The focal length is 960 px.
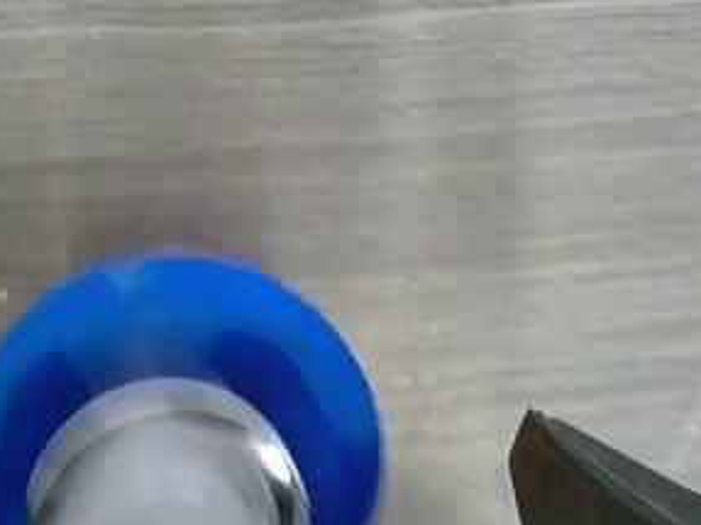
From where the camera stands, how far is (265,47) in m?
0.252

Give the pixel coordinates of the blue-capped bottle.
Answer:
[172,399]

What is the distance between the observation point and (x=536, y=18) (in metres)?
0.266

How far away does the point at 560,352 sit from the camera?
26.9 centimetres

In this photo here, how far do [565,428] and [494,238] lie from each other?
0.422ft

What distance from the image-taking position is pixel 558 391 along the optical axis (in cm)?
26.9

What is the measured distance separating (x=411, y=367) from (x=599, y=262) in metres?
0.059

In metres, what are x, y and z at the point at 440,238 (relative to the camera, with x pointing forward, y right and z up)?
(0.262, 0.024, 0.006)

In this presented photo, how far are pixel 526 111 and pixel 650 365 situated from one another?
7.8 cm

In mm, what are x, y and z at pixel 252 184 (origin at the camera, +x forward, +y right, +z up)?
(252, -26, 20)

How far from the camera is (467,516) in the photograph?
26.5 centimetres

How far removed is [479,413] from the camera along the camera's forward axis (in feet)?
0.870

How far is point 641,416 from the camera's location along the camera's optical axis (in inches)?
10.76

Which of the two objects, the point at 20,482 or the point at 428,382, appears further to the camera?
the point at 428,382

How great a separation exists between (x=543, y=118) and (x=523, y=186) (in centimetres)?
1.9

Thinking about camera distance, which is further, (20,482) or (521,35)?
(521,35)

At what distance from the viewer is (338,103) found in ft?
0.840
